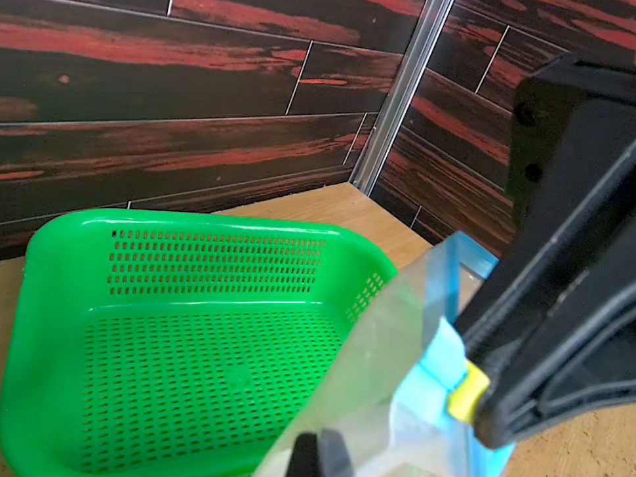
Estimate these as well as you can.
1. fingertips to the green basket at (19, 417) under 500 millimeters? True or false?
True.
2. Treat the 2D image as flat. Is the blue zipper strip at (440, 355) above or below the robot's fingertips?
Above.
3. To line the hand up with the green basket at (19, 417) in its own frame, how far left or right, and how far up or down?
Left: 169 millimeters; down: 131 millimeters.
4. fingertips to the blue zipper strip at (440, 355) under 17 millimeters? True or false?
False.
